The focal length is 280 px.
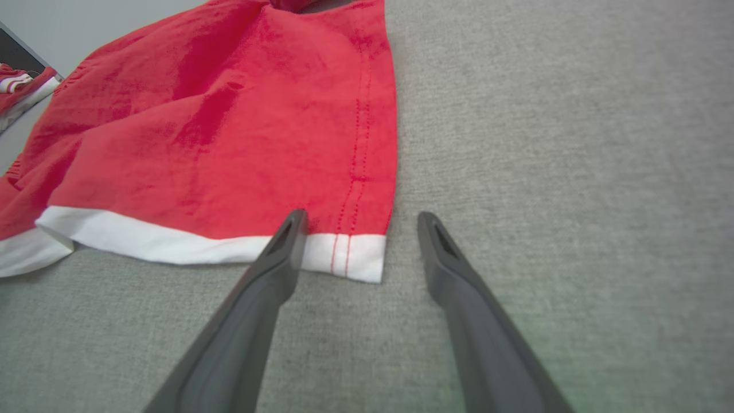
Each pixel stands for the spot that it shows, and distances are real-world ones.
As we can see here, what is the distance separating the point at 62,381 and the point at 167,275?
0.061m

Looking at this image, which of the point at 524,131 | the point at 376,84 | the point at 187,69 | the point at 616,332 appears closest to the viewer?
the point at 616,332

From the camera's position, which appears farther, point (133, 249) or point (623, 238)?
point (133, 249)

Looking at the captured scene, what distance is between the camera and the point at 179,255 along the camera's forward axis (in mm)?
116

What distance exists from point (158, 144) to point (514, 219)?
163mm

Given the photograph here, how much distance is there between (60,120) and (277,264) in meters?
0.186

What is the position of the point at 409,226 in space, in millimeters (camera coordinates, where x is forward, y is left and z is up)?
(98, -16, -8)

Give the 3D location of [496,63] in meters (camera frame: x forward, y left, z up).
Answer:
(0.129, -0.061, 0.065)

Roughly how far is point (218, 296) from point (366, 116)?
9.5 cm

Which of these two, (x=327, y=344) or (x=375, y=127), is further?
(x=375, y=127)

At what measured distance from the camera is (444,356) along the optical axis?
0.248ft

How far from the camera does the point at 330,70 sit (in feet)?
0.472

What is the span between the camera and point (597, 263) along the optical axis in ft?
0.253

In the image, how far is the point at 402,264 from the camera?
0.092 meters

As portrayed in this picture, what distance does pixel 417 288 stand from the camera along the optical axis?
87 millimetres

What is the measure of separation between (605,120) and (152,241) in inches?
7.38

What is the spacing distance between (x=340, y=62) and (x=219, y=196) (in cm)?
9.0

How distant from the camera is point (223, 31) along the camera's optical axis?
17.6cm

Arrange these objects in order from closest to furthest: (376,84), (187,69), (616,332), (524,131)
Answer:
1. (616,332)
2. (524,131)
3. (376,84)
4. (187,69)

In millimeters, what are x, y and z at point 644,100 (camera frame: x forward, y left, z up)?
(99, -104, 38)

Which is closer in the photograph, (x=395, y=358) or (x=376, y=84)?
(x=395, y=358)

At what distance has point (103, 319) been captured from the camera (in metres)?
0.116

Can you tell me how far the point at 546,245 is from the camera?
0.274 feet
